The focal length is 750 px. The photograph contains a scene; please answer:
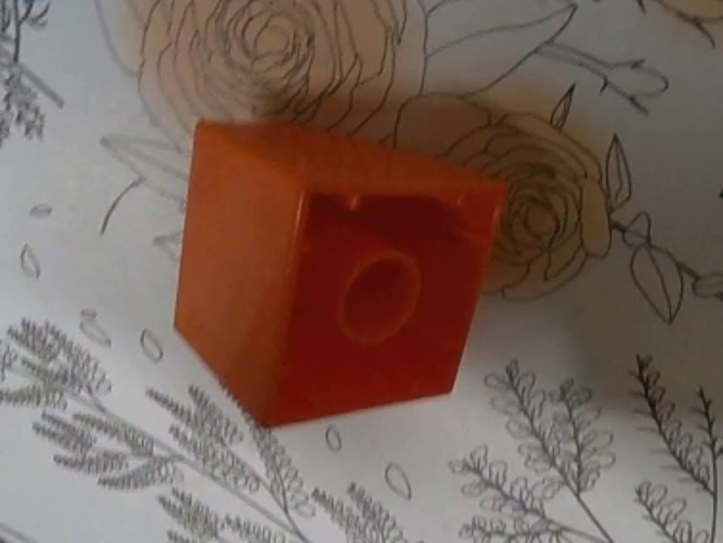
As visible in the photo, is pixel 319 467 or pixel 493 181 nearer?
pixel 493 181

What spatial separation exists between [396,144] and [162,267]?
0.140 feet

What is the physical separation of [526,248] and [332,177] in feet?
0.12

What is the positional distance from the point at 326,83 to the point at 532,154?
30 millimetres

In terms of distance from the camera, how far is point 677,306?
109 mm

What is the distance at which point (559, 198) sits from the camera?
0.11 meters

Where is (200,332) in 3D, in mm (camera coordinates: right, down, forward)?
(-22, 8, 102)

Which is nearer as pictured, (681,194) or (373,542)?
(681,194)

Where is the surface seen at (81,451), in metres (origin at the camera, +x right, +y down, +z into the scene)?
(-0.052, 0.033, 0.135)

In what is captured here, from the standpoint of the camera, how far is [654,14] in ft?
0.32

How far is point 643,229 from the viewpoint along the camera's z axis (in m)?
0.11

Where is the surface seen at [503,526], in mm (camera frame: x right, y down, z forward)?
(24, 43, 125)

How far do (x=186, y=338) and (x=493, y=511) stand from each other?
5.9 cm

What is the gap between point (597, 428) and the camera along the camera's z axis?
11.7 centimetres

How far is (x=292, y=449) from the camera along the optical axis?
0.13 meters

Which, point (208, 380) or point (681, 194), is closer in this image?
point (681, 194)

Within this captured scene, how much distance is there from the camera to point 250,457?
0.13 meters

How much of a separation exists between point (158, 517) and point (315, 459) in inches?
1.36

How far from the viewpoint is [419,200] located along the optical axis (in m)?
0.09

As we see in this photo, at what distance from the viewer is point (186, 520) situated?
5.36 inches

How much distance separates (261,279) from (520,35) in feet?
0.16
